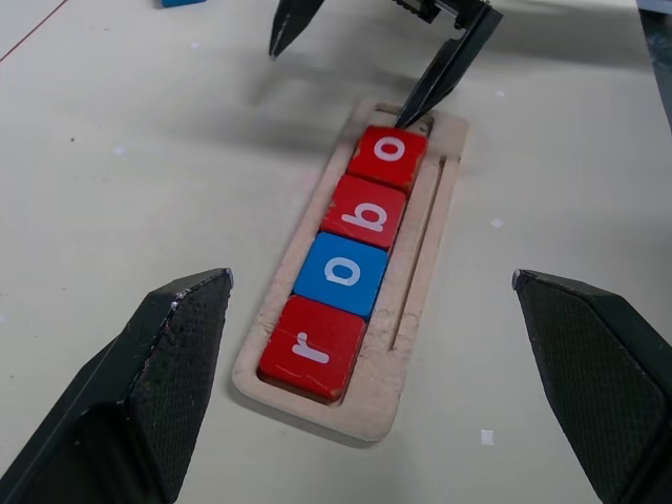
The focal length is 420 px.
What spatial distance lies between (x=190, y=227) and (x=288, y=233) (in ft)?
0.14

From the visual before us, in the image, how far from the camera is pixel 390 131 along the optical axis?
20.1 centimetres

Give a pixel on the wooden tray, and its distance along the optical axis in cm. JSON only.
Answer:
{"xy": [421, 261], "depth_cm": 17.1}

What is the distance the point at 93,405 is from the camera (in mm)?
56

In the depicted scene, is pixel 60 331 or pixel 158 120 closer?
pixel 60 331

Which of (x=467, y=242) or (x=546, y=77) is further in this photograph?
(x=546, y=77)

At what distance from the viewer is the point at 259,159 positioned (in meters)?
0.20

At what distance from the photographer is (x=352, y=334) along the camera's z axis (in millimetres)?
149

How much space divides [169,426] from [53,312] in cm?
11.4

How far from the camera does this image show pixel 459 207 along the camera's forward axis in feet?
0.63

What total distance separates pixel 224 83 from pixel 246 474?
0.19 metres

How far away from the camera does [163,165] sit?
0.19 m

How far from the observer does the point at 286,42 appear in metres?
0.21

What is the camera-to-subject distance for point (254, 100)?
0.22 metres

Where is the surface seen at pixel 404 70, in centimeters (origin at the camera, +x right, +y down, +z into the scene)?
(4.0, -10.6, 23.8)

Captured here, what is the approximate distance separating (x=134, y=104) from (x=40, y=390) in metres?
0.14

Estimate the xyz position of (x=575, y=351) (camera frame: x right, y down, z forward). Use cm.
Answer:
(4.6, 1.9, 7.8)

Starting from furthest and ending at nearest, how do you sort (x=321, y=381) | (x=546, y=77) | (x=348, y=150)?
(x=546, y=77), (x=348, y=150), (x=321, y=381)
